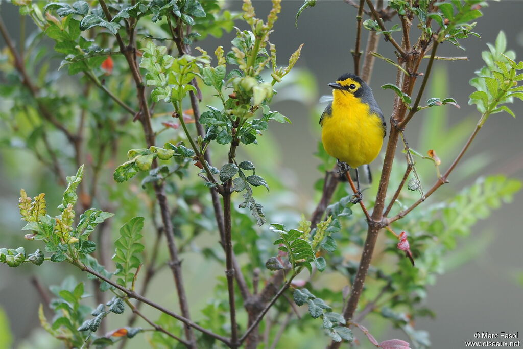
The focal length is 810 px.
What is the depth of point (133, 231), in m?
0.578
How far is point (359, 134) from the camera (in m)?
0.738
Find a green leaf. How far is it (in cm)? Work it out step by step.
Location: (128, 250)
Opposite edges: (122, 285), (134, 217)
Apparent size = √((134 - 122)² + (285 - 217)²) = 69 px
Actual size ≈ 5.0 cm
Depth = focal length · actual size / apparent size = 810 · 5.0 / 69 = 58.7 cm
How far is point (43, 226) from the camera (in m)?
0.525
